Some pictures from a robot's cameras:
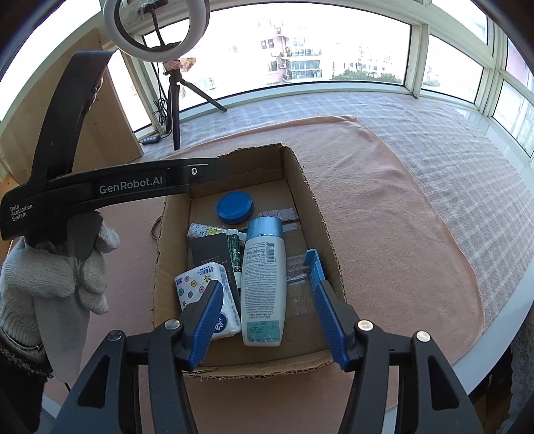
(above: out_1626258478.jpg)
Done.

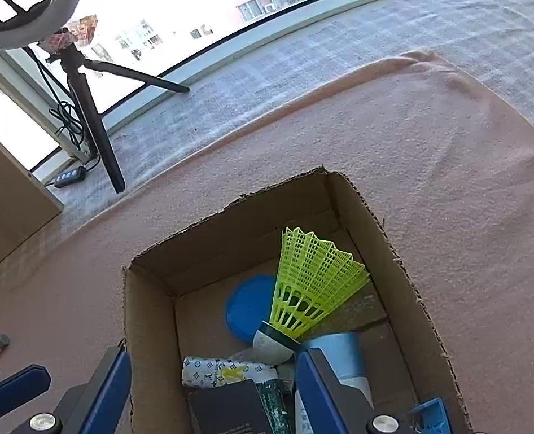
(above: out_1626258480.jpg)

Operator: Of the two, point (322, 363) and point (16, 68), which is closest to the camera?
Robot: Point (322, 363), it seems.
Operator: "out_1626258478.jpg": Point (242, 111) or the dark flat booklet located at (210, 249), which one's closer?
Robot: The dark flat booklet located at (210, 249) is closer.
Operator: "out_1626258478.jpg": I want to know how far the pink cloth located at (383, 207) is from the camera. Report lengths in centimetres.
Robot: The pink cloth located at (383, 207) sits about 26.6 cm away.
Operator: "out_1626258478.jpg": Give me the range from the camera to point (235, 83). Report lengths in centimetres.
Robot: Approximately 48.1 cm.
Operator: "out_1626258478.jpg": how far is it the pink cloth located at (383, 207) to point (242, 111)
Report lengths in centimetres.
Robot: About 42.3 cm.
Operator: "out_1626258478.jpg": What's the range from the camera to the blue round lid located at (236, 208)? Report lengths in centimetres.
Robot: Around 26.7 cm.
